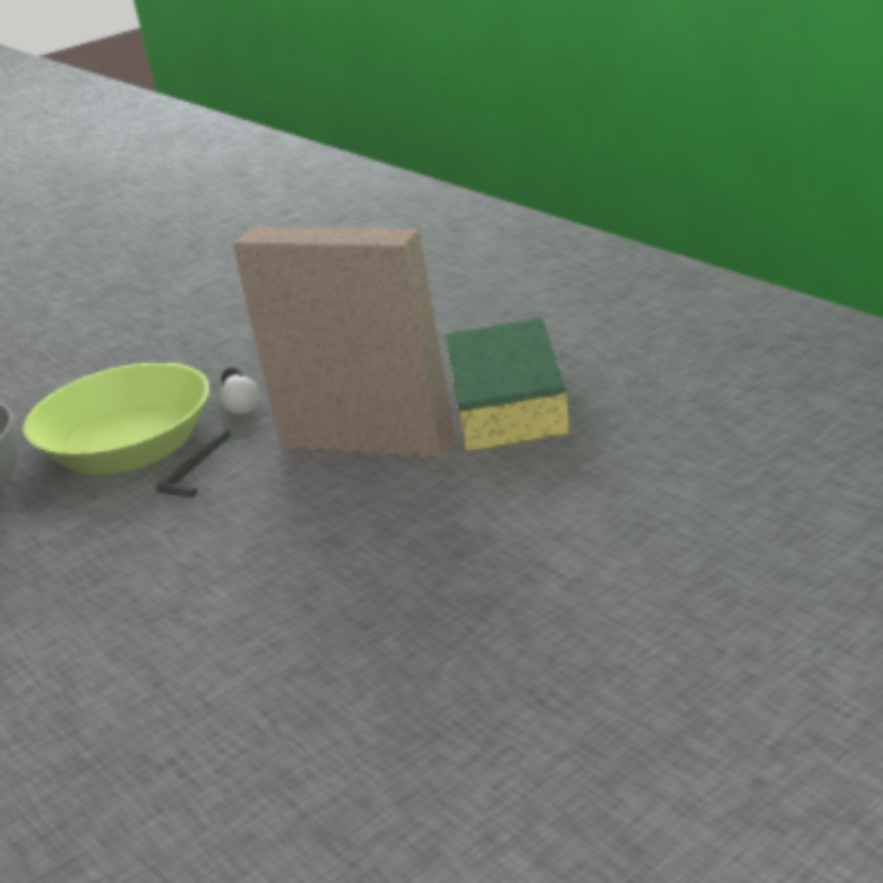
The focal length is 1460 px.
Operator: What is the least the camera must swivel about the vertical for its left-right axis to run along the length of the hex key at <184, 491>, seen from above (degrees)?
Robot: Approximately 62°
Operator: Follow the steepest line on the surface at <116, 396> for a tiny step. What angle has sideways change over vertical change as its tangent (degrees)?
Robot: Approximately 35°
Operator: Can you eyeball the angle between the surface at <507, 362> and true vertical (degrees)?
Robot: Approximately 90°
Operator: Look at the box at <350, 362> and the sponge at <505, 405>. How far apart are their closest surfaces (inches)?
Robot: Approximately 0.2 inches
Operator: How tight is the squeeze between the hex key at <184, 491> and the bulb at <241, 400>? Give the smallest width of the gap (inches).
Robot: Approximately 0.7 inches
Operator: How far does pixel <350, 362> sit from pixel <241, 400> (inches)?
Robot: Approximately 4.4 inches
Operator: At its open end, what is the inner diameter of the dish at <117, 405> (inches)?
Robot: Approximately 4.2 inches
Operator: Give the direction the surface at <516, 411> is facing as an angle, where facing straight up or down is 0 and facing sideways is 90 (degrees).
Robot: Approximately 89°
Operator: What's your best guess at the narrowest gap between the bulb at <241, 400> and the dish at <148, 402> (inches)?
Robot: Approximately 0.3 inches
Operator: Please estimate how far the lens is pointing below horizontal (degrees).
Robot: Approximately 30°
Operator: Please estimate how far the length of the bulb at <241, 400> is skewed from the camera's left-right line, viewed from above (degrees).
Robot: Approximately 72°
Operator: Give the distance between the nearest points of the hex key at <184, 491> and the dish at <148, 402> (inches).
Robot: Approximately 0.6 inches
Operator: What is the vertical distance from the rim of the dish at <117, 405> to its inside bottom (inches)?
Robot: Approximately 0.9 inches
